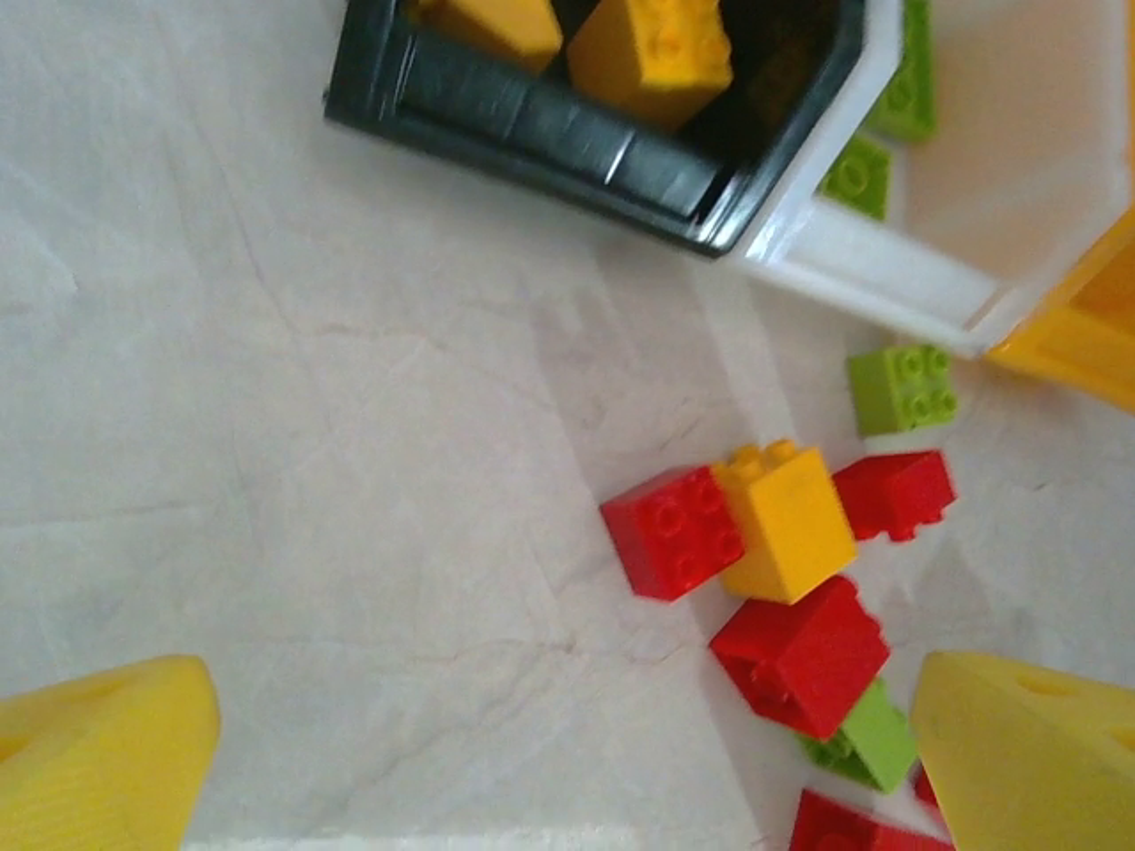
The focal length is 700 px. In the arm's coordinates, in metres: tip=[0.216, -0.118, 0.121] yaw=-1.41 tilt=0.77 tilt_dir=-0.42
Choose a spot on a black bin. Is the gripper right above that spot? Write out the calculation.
Black bin: at (534, 124)
Spot straight below the gripper: (378, 621)
Error right in the picture: about 0.026 m
Error up in the picture: about 0.127 m
Picture right, in the arm's axes = (cos(yaw), sin(yaw)) = (cos(-1.41), sin(-1.41)) = (0.160, -0.987)
Picture up, in the arm's axes = (-sin(yaw), cos(yaw)) = (0.987, 0.160)
Move = error right * picture right + error up * picture up = 0.026 * (0.160, -0.987) + 0.127 * (0.987, 0.160) = (0.130, -0.005) m
New position = tip + move = (0.216, -0.118) + (0.130, -0.005) = (0.346, -0.123) m
Length of the move = sqrt(0.130^2 + (-0.005)^2) = 0.130 m
Lined up (within 0.02 m)? 0.130 >= 0.02, so no
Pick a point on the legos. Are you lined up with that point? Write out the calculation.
Legos: at (786, 522)
Spot straight below the gripper: (378, 621)
Error right in the picture: about 0.113 m
Error up in the picture: about 0.025 m
Picture right, in the arm's axes = (cos(yaw), sin(yaw)) = (cos(-1.41), sin(-1.41)) = (0.160, -0.987)
Picture up, in the arm's axes = (-sin(yaw), cos(yaw)) = (0.987, 0.160)
Move = error right * picture right + error up * picture up = 0.113 * (0.160, -0.987) + 0.025 * (0.987, 0.160) = (0.043, -0.108) m
New position = tip + move = (0.216, -0.118) + (0.043, -0.108) = (0.259, -0.226) m
Length of the move = sqrt(0.043^2 + (-0.108)^2) = 0.116 m
Lined up (within 0.02 m)? 0.116 >= 0.02, so no
